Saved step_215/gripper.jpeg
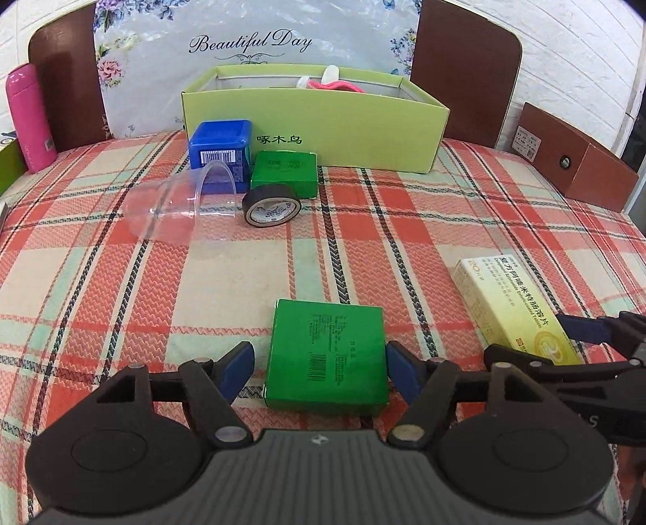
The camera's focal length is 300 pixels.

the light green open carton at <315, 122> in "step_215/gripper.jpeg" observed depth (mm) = 275
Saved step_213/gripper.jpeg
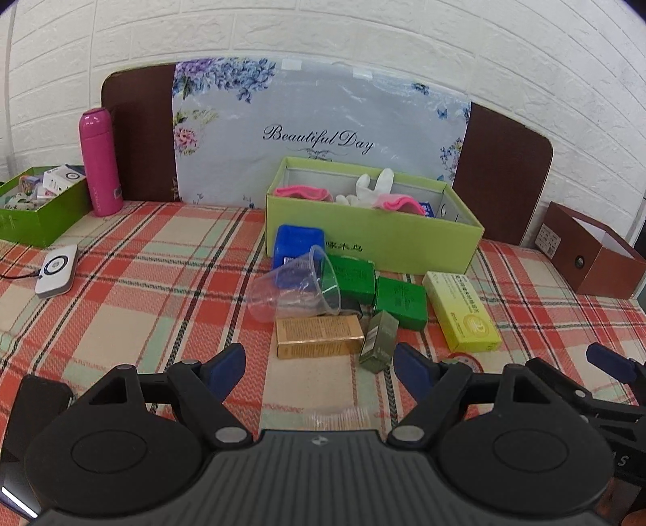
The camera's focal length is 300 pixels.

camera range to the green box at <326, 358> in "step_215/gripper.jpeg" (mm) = 142
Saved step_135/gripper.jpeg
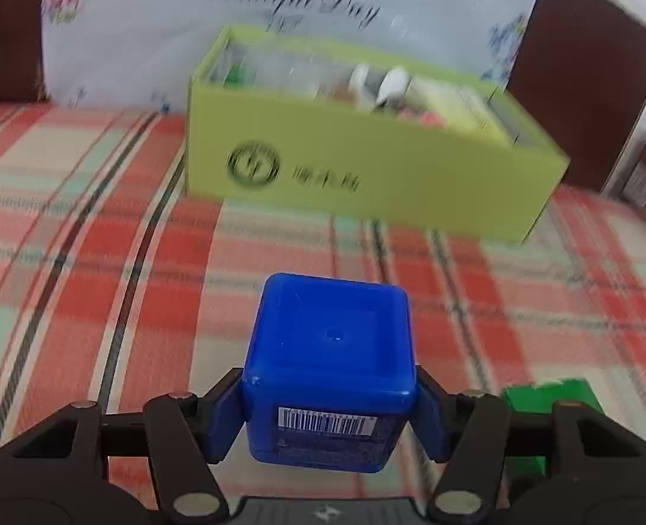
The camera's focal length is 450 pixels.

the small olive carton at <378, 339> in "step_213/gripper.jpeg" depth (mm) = 270
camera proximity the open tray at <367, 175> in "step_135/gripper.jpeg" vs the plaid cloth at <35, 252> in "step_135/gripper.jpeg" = plaid cloth
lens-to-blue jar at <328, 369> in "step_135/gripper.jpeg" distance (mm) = 124
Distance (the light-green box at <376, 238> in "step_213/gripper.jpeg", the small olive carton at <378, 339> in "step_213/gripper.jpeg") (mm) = 141
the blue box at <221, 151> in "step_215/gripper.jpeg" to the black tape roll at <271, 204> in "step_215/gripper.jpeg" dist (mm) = 69
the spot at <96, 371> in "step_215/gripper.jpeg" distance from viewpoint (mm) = 142
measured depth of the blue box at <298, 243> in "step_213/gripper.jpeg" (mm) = 325
